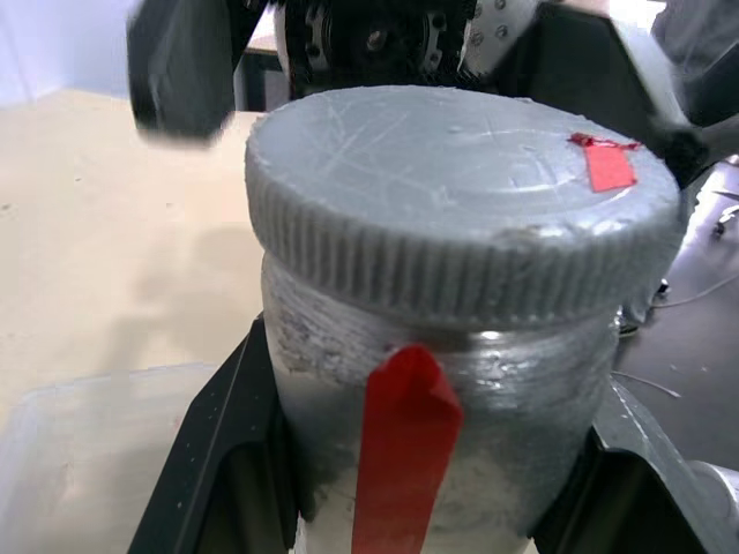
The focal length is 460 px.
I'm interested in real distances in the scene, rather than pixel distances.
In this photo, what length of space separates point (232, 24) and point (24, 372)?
0.945 ft

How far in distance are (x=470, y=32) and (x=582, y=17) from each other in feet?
0.106

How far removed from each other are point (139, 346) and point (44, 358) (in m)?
0.058

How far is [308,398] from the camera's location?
0.189ft

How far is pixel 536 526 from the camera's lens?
64mm

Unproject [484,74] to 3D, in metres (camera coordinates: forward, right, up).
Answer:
(0.129, 0.033, 0.058)

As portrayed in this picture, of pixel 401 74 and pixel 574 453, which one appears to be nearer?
pixel 574 453

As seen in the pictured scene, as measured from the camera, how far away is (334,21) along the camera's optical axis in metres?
0.123

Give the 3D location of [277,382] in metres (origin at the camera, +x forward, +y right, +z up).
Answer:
(0.063, -0.013, -0.014)

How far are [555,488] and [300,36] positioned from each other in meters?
0.123

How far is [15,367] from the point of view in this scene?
0.945 ft

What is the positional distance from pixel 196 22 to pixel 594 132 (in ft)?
0.234

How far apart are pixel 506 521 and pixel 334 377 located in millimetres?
31

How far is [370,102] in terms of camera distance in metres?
0.067

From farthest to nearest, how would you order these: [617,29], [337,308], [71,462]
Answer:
1. [71,462]
2. [617,29]
3. [337,308]

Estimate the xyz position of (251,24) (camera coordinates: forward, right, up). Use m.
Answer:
(0.108, -0.028, 0.061)

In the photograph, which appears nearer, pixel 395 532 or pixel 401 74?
pixel 395 532

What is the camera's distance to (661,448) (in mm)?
59

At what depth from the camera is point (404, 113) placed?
0.064 metres

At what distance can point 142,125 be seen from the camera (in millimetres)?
74

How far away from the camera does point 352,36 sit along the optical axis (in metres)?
0.126

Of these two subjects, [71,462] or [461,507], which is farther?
[71,462]

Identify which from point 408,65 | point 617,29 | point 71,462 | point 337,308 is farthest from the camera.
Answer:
point 71,462
